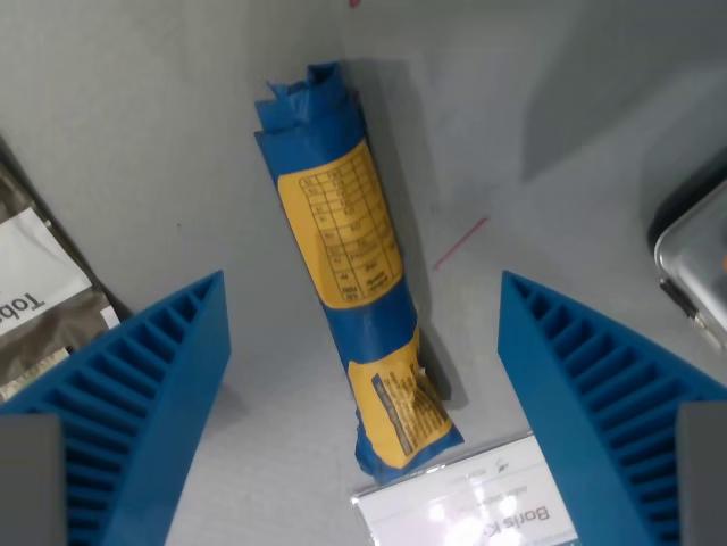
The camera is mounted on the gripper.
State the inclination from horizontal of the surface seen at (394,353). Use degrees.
19
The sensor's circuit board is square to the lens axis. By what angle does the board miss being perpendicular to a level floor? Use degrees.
68
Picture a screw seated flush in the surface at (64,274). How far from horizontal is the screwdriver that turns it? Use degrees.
85
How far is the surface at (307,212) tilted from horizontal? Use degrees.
34
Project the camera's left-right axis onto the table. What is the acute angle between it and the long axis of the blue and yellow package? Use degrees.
72
